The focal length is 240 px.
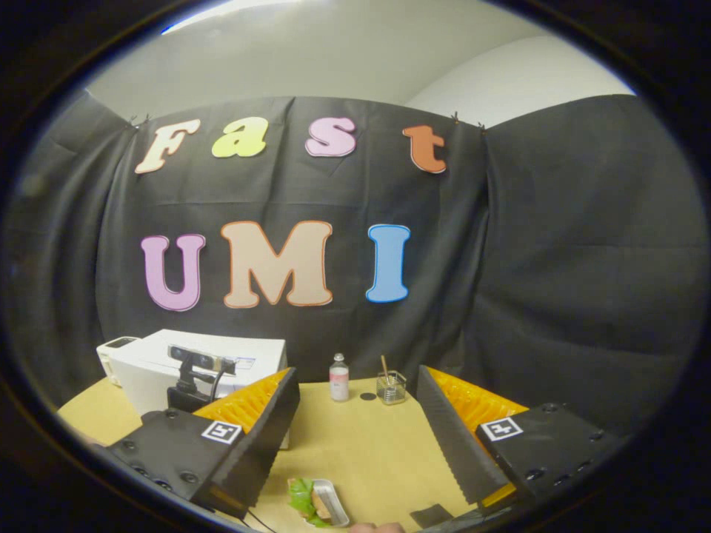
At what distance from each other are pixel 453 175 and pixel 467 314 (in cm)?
64.9

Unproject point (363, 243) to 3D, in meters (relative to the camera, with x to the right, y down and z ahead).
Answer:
(0.025, -0.086, 0.763)

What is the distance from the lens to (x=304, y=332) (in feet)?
2.393

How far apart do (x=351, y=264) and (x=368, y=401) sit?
510 millimetres

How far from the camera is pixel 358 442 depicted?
0.429 m

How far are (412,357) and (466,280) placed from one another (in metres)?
0.405

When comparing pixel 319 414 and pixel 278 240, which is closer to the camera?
pixel 319 414

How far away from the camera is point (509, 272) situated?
2.342 feet

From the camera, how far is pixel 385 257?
78.6 centimetres

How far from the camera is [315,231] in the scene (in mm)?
722

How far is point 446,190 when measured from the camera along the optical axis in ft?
2.737

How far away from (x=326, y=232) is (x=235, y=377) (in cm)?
53.3

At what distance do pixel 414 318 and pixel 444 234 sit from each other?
14.66 inches

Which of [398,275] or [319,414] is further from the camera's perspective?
[398,275]

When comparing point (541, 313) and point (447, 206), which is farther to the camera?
point (447, 206)

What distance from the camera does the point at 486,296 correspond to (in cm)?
80.9

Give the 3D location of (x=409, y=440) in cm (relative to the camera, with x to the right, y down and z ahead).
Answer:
(13.5, 49.9, 43.1)

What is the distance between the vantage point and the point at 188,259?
0.628 meters

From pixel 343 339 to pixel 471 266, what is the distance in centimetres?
57.7

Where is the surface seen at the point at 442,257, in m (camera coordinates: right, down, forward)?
(0.319, -0.040, 0.822)

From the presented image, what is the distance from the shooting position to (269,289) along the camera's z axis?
0.696m
